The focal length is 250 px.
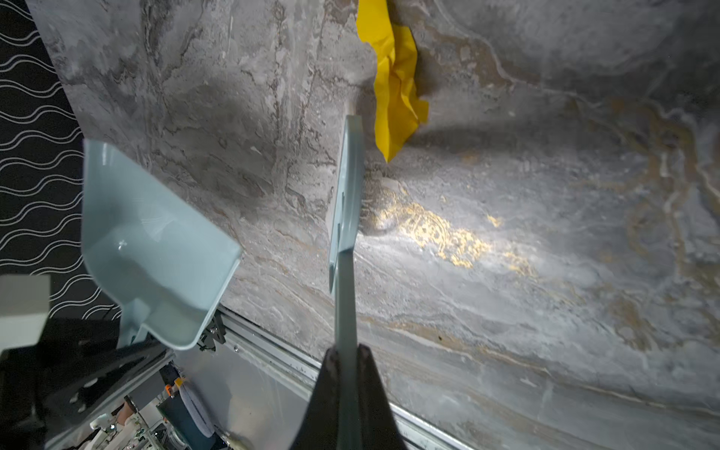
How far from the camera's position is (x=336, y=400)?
0.070m

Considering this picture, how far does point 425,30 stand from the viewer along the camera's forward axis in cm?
13.6

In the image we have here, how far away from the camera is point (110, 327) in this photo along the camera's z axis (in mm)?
224

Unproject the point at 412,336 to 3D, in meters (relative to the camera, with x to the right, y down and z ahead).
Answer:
(0.057, 0.095, 0.217)

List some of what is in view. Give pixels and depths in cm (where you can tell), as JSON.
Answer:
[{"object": "pale blue dustpan", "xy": [156, 249], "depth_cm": 20.9}, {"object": "pale blue brush", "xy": [347, 186]}]

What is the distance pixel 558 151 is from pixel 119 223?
303mm

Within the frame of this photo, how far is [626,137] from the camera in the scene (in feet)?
0.362

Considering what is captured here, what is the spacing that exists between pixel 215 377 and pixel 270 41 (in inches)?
25.84

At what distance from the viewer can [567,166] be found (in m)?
0.124

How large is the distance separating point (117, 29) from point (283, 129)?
0.908 ft

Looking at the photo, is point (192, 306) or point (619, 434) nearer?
point (619, 434)

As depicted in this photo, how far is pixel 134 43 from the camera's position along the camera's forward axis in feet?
0.960

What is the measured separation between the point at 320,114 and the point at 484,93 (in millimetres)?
111

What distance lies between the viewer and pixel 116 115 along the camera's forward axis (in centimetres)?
38.9

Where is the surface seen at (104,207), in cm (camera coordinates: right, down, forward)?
(-18.7, -0.8, 19.4)

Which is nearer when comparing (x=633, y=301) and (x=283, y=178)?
(x=633, y=301)

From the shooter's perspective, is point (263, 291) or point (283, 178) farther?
point (263, 291)

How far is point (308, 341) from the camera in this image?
0.313 metres
